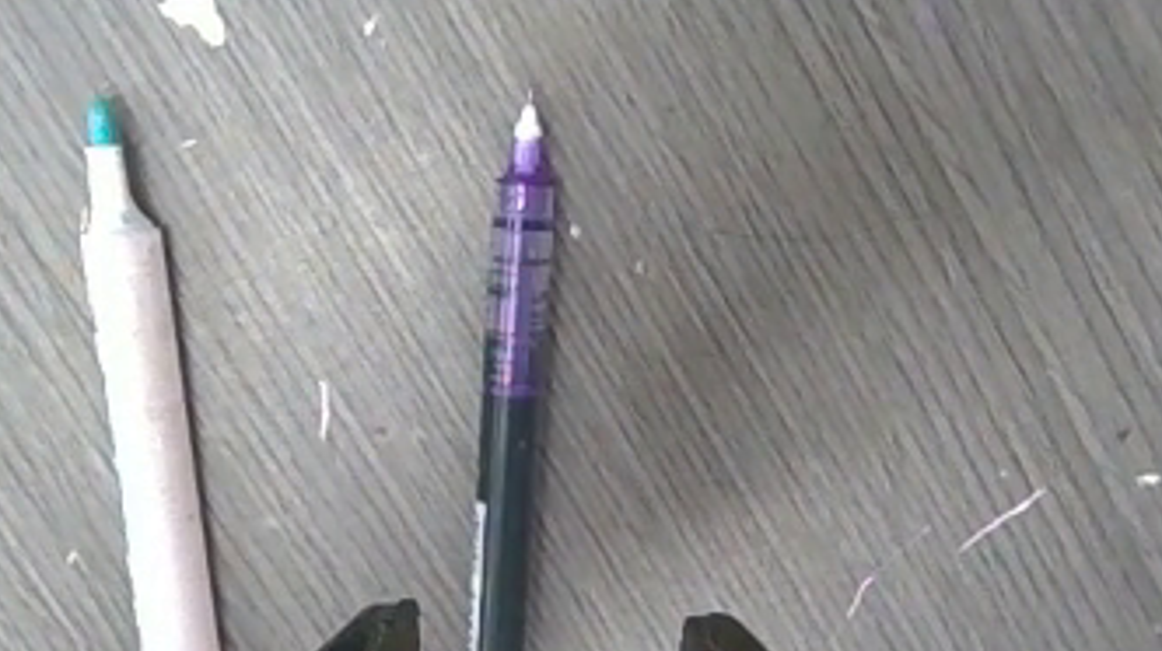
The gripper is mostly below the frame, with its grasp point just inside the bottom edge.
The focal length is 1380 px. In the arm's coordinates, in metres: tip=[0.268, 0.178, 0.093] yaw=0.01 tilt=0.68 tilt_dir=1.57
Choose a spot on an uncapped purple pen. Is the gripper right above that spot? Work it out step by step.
Uncapped purple pen: at (505, 481)
Where the gripper would land: (550, 484)
Gap right in the image: about -0.007 m
Gap up in the image: about 0.001 m
Image right, in the arm's axes = (cos(yaw), sin(yaw)) = (cos(0.01), sin(0.01)) = (1.000, 0.010)
Image up, in the arm's axes = (-sin(yaw), cos(yaw)) = (-0.010, 1.000)
Move = gap right * image right + gap up * image up = -0.007 * (1.000, 0.010) + 0.001 * (-0.010, 1.000) = (-0.007, 0.001) m
Goal = tip + move = (0.268, 0.178) + (-0.007, 0.001) = (0.261, 0.179) m
Length of the move = sqrt((-0.007)^2 + 0.001^2) = 0.007 m
Lined up (within 0.02 m)? 0.007 < 0.02, so yes
